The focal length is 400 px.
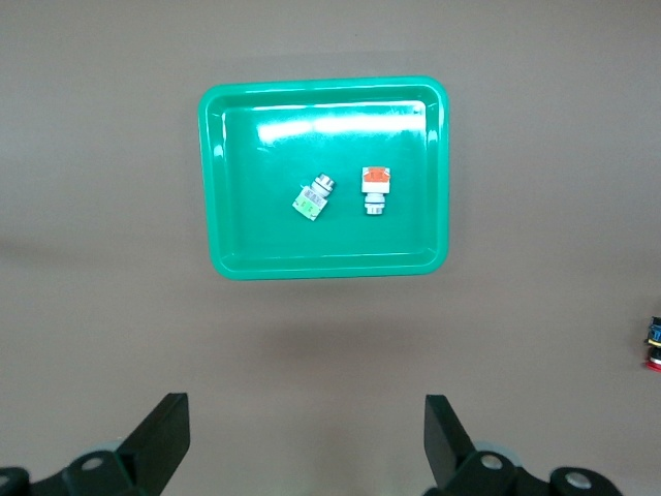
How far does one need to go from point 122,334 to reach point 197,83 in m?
0.389

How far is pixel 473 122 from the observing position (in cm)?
54.9

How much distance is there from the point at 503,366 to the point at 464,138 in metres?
0.342

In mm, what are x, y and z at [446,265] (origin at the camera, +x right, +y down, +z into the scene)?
(164, 18, 581)

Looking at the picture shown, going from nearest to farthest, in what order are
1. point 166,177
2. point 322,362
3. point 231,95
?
point 231,95 < point 166,177 < point 322,362

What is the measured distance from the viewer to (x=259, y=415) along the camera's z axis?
62.6cm

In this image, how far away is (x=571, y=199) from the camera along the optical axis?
1.842 feet

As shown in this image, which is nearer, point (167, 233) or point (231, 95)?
point (231, 95)

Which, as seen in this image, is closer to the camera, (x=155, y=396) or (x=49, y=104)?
(x=49, y=104)

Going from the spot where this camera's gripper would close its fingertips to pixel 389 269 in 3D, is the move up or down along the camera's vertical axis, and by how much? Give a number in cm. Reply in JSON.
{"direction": "up", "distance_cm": 3.9}

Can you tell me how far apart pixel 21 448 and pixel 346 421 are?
531 millimetres

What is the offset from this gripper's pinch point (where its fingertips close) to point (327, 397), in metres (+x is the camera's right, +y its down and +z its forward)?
(0.001, 0.162, 0.454)

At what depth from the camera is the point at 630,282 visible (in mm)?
578

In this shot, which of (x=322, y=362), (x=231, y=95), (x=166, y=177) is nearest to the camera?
(x=231, y=95)

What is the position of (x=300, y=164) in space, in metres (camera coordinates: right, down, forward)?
(-0.047, -0.124, 0.565)

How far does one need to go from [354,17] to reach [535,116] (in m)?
0.280

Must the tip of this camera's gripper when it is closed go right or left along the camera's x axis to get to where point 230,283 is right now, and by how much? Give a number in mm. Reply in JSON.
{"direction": "left", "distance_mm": 142}

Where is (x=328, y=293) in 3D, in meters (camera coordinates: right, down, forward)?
(-0.007, 0.061, 0.592)

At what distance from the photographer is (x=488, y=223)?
0.570m

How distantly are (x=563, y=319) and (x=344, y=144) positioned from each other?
0.412 metres

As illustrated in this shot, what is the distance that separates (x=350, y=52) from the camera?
539 mm

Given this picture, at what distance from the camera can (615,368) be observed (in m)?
0.599

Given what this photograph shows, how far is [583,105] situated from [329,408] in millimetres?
568

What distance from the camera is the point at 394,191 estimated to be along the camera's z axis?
0.567 m

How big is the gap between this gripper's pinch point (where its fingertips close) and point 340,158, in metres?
0.442

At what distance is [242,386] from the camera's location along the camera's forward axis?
0.619 metres

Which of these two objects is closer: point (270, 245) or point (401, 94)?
point (401, 94)
